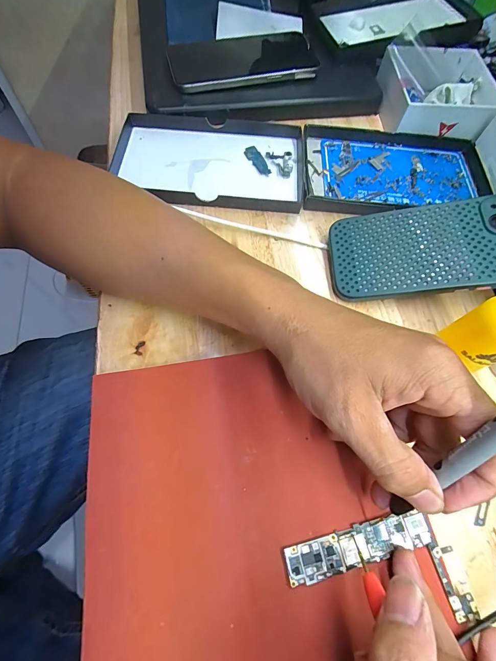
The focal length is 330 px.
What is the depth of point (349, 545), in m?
0.184
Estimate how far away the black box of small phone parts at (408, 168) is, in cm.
31.9
